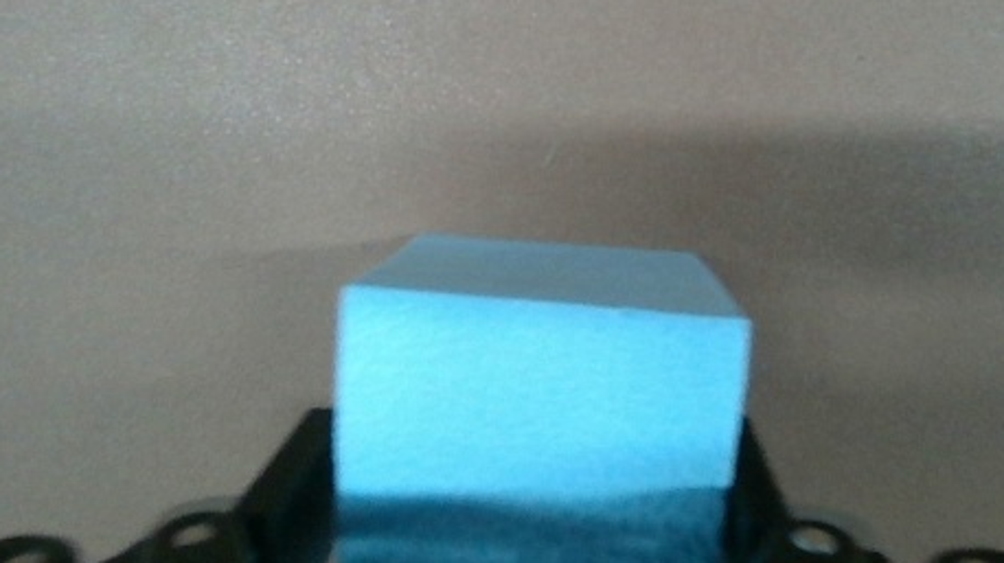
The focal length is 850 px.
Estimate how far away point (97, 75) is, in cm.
18.0
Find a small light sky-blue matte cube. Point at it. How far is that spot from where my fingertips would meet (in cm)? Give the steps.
Where the fingertips would meet: pixel (527, 483), depth ≈ 16.4 cm
Small light sky-blue matte cube: pixel (514, 371), depth ≈ 12.6 cm
Ahead = object depth − fingertip depth = 12.6 − 16.4 = -3.8 cm
Right of the fingertips ≈ 0.0 cm
Down from the fingertips ≈ -3.1 cm
Straight-line distance = √(ahead² + right² + down²) = √((-3.8)² + 0.0² + (-3.1)²) = 4.9 cm
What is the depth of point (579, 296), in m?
0.132
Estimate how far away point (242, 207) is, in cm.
18.1
